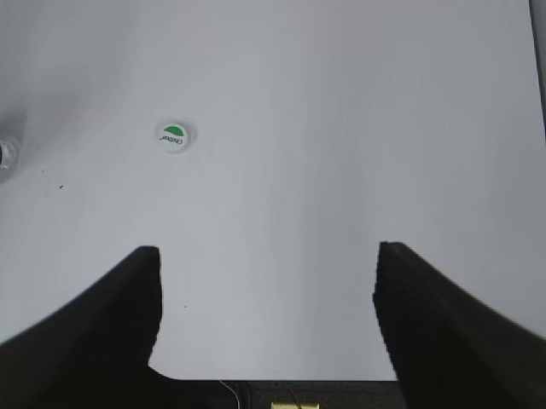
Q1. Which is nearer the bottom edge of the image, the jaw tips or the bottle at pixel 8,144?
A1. The jaw tips are closer to the bottom edge than the bottle at pixel 8,144.

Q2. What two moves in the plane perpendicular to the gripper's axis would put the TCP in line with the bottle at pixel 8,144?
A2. Move 26.7 cm left and 6.6 cm down.

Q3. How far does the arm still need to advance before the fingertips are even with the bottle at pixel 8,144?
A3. That'd be 32.7 cm.

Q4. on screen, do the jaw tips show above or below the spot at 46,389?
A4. In the camera image, the jaw tips are above the spot at 46,389.

